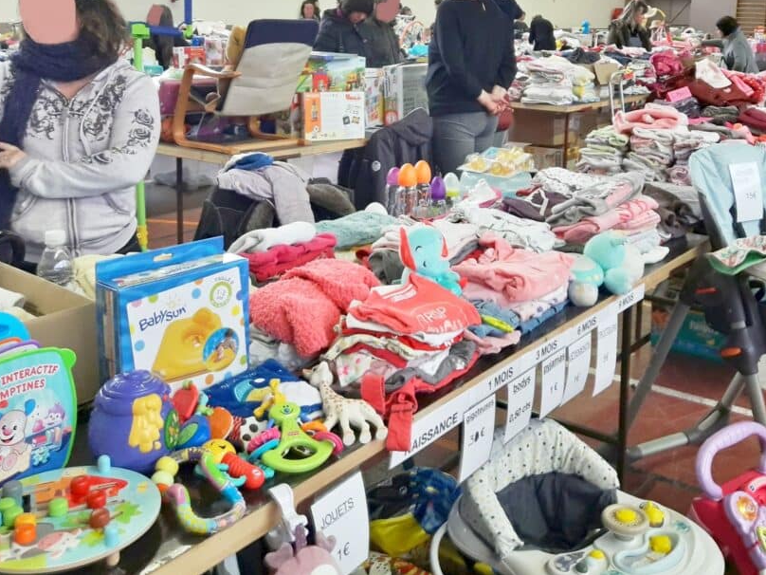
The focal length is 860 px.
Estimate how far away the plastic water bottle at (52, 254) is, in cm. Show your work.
Edges: (57, 229), (57, 284)
Real span ≈ 10.3 cm
Span in the image = 284 − 229 = 55 px
Depth = focal length × real span / span in the image = 860 × 10.3 / 55 = 161.1 cm
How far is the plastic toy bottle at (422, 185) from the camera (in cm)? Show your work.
Edges: (423, 160), (423, 218)
Real span ≈ 16.7 cm
Span in the image = 218 − 160 = 58 px
Depth = focal length × real span / span in the image = 860 × 16.7 / 58 = 247.6 cm
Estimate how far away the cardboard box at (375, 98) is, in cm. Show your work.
Edges: (374, 68), (374, 128)
Real span ≈ 31.2 cm
Span in the image = 128 − 68 = 60 px
Depth = focal length × real span / span in the image = 860 × 31.2 / 60 = 447.2 cm
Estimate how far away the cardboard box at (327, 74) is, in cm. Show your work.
Edges: (301, 72), (364, 78)
Real span ≈ 30.0 cm
Span in the image = √((364 − 301)² + (78 − 72)²) = 63 px
Depth = focal length × real span / span in the image = 860 × 30.0 / 63 = 409.5 cm
